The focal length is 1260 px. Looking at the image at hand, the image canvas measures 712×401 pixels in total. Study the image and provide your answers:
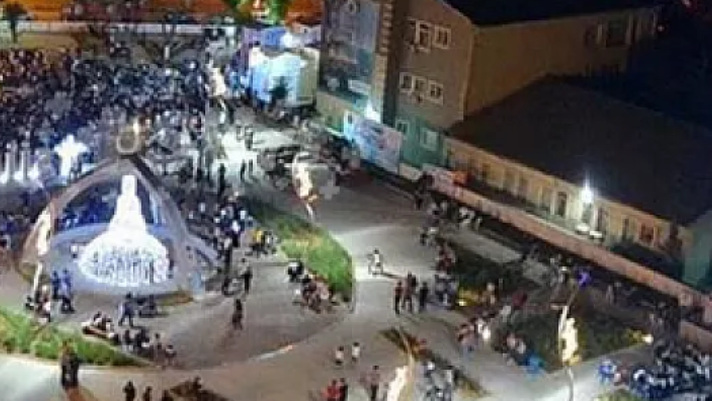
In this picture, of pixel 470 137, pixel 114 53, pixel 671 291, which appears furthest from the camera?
pixel 114 53

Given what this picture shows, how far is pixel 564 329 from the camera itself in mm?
32552

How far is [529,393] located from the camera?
1221 inches

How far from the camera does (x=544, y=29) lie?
46.0 meters

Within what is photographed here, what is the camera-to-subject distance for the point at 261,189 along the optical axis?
42.8 metres

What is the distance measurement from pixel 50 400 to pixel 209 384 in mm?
3815

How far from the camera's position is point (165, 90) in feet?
166

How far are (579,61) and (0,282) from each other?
23975mm

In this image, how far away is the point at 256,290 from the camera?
35134 millimetres

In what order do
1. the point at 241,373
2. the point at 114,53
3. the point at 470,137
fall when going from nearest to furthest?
1. the point at 241,373
2. the point at 470,137
3. the point at 114,53

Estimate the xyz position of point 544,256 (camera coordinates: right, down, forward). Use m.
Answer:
(5.61, 1.66, 39.09)

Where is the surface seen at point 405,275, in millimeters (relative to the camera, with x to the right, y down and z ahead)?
(1402, 2153, 37085)

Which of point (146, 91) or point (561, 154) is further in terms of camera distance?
point (146, 91)

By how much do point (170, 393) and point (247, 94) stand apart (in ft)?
81.8

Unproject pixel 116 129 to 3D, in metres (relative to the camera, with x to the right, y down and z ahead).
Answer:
(-8.68, -2.55, 45.08)

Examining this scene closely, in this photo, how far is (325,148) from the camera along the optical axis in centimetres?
4689

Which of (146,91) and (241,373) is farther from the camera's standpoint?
(146,91)

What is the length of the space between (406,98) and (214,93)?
8.57 m

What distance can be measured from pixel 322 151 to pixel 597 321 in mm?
14813

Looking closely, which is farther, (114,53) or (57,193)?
(114,53)

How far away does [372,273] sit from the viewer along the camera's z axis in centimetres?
3694

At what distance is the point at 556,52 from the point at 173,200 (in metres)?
16.5

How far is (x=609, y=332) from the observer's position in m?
34.4
